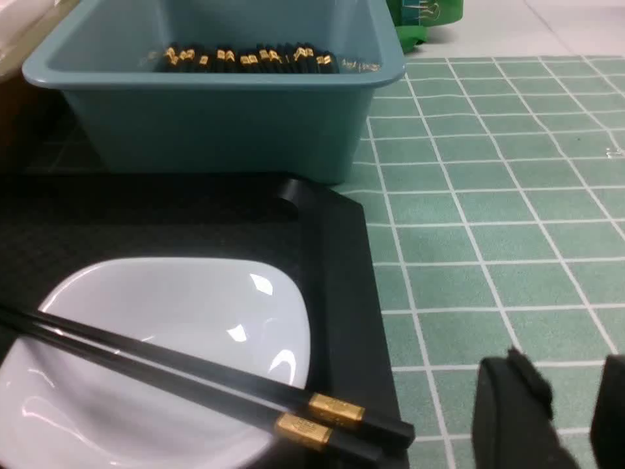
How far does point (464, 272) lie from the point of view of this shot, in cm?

35.6

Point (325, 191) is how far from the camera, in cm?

37.5

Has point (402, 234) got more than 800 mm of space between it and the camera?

No

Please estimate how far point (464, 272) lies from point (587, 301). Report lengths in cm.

7.1

